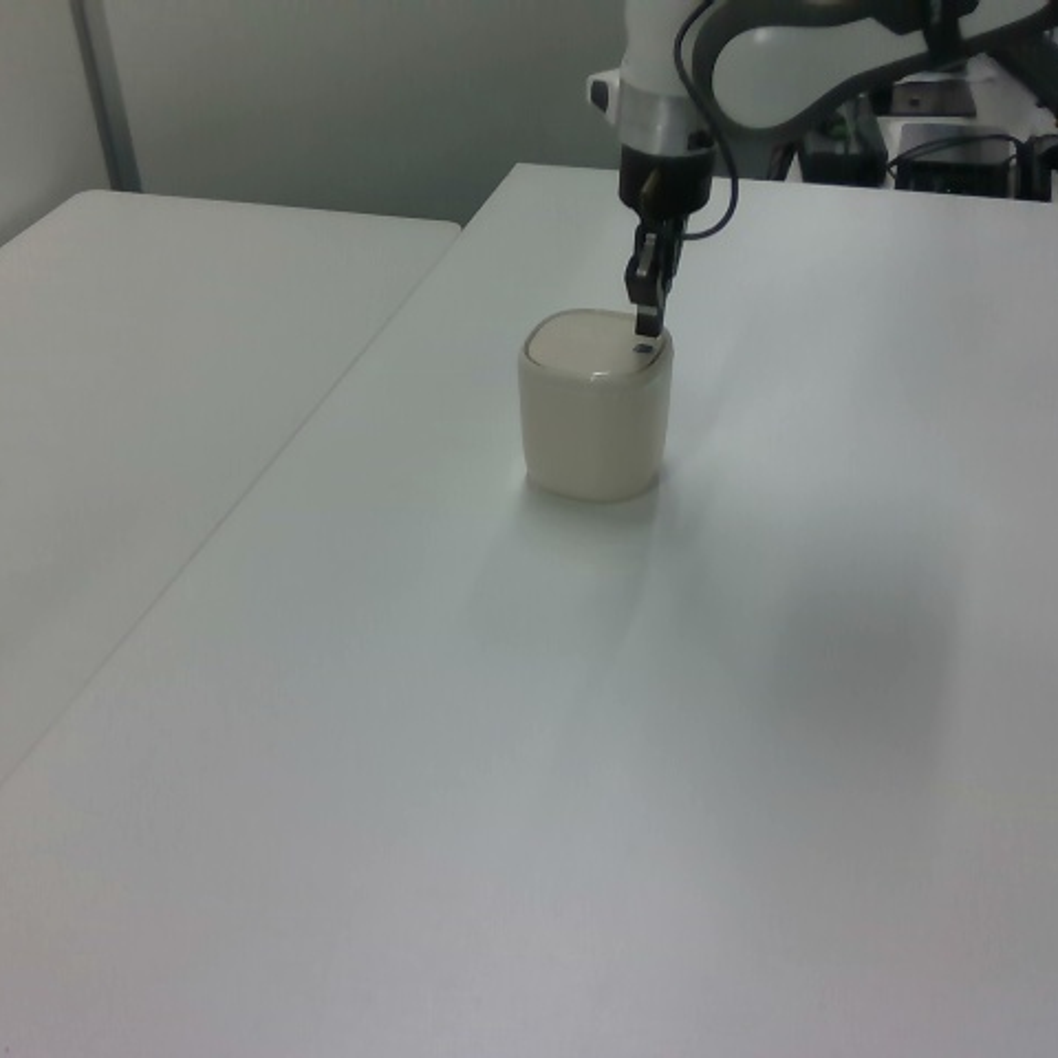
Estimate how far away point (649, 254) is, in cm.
109.0
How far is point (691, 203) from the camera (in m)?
1.07
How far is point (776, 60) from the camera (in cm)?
87.3
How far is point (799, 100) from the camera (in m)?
0.89
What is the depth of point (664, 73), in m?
1.00
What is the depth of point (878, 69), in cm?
86.5
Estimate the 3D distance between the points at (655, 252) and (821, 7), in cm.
26.7
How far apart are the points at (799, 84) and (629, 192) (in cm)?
21.9
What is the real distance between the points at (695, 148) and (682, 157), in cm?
1.9
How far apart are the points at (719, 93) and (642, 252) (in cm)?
20.3
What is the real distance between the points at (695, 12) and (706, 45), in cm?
7.7
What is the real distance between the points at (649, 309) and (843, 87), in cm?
31.1
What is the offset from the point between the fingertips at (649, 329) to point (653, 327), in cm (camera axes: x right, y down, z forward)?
0.1, 0.1, -2.0
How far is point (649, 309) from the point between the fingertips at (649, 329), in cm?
3.0
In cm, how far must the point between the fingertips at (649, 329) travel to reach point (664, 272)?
7.2
